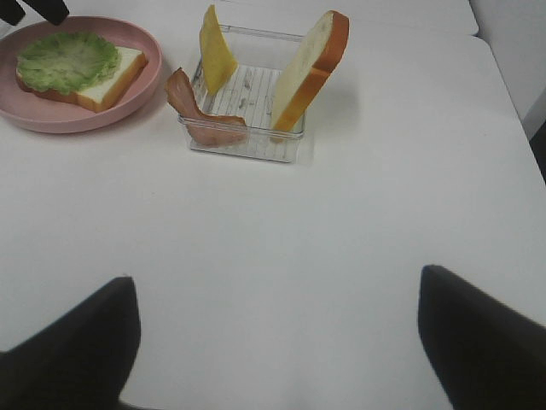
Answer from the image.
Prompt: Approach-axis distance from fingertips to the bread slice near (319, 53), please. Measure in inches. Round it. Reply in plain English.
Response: The bread slice near (319, 53) is 13 inches ahead.

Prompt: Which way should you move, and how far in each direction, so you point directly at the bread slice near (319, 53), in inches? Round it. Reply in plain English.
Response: 2 inches right and 2 inches up, roughly.

